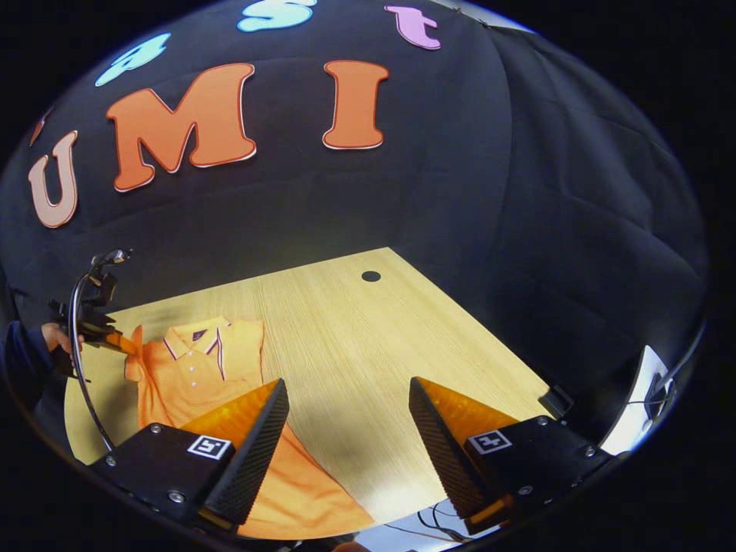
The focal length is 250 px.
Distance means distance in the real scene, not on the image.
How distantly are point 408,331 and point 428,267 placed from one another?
52.7 cm

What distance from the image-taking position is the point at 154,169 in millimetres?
337

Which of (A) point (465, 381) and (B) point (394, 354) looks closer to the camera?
(A) point (465, 381)

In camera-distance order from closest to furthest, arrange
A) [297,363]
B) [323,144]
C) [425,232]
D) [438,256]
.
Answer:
[297,363]
[323,144]
[425,232]
[438,256]

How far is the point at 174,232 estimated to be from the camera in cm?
46.3

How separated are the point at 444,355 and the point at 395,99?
0.691 metres

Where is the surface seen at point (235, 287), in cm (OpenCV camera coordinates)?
(-37.2, 3.7, 62.3)

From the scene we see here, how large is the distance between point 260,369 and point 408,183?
0.659 m

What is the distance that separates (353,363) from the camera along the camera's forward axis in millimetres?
420

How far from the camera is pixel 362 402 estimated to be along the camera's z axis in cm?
34.7

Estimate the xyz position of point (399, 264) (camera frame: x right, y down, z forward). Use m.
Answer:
(0.098, -0.039, 0.746)

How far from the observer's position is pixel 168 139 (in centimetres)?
31.1

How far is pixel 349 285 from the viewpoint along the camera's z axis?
64.4 centimetres

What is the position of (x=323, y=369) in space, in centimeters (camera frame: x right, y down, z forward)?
(-7.7, 19.0, 40.7)

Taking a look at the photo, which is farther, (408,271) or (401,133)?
(408,271)

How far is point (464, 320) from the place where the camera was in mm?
517

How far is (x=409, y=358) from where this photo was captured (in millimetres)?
431

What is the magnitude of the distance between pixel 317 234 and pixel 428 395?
0.612m

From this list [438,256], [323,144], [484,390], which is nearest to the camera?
[484,390]

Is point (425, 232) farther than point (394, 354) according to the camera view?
Yes

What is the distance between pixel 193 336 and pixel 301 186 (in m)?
0.482

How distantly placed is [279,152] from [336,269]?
0.402m

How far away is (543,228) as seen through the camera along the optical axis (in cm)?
65.7
